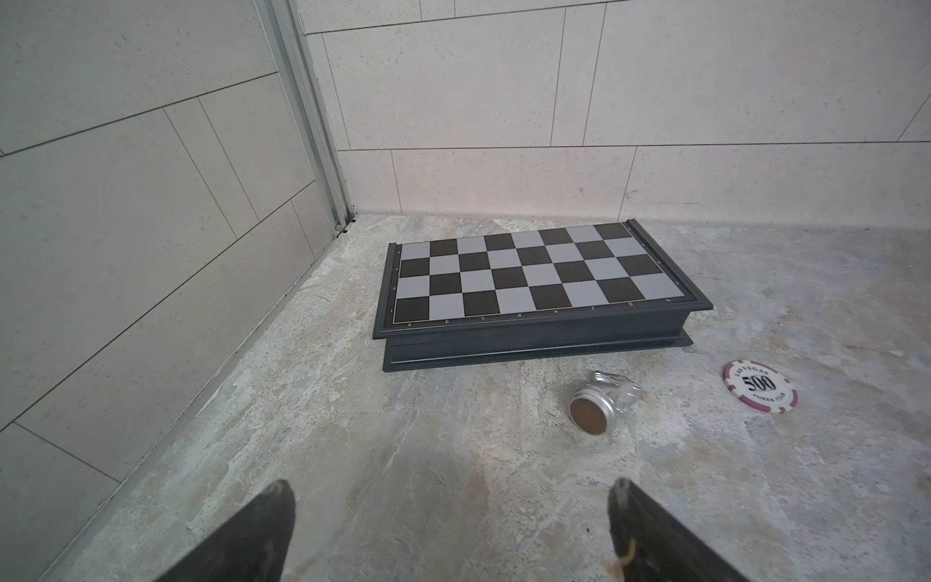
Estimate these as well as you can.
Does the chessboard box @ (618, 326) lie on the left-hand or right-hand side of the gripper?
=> right
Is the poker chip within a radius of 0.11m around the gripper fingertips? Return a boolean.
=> false
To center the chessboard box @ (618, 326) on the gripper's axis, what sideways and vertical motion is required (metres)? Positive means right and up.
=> (0.133, -0.035)
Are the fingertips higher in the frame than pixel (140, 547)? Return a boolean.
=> true
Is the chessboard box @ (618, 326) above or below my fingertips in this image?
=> above
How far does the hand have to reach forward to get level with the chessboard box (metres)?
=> 0.155
